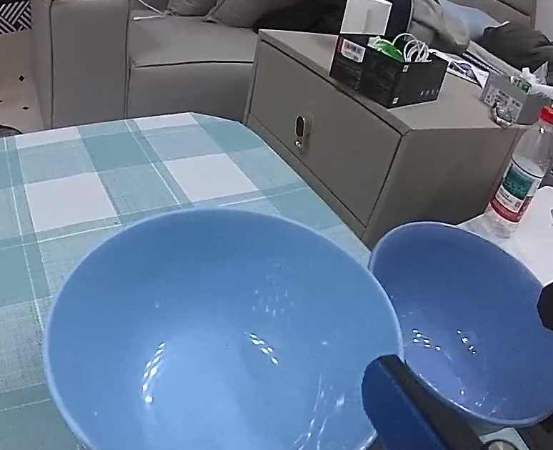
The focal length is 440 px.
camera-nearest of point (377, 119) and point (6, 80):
point (377, 119)
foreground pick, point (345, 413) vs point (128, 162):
point (345, 413)
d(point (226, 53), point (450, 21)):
87 centimetres
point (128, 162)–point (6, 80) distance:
140 centimetres
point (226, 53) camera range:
110 centimetres
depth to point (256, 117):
92 centimetres
